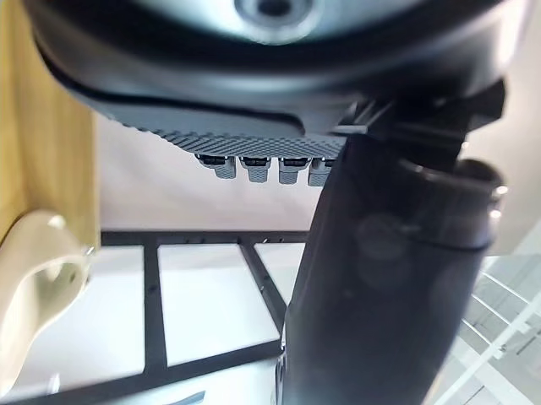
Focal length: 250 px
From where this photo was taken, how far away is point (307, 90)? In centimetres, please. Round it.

Roughly 4 centimetres.

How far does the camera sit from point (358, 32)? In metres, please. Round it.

Roughly 0.04 metres.

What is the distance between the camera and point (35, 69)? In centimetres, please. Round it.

Roughly 24 centimetres.

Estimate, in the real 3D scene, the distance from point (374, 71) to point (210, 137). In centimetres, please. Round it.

Roughly 4 centimetres.

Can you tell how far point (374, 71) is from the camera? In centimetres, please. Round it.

Roughly 4 centimetres.

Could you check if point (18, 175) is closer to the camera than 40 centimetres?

Yep.

